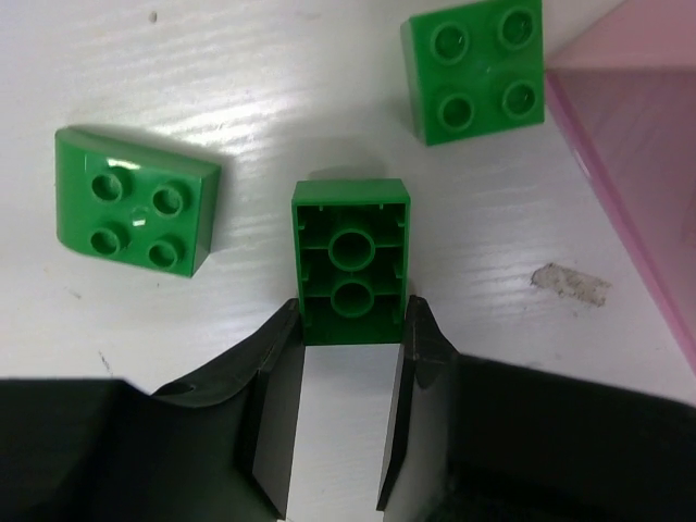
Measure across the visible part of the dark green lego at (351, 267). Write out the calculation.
True span: about 4.9 cm
Opposite edges: (351, 181), (351, 343)
Span in pixels = 343 - 181 = 162 px
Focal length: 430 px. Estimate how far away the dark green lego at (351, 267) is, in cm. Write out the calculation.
Distance from the camera = focal length * true span / span in pixels = 430 * 4.9 / 162 = 13.0 cm
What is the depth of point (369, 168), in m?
0.13
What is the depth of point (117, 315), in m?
0.15
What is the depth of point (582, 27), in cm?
11.8
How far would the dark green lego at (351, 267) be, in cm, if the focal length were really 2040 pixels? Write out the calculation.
Distance from the camera = focal length * true span / span in pixels = 2040 * 4.9 / 162 = 61.7 cm
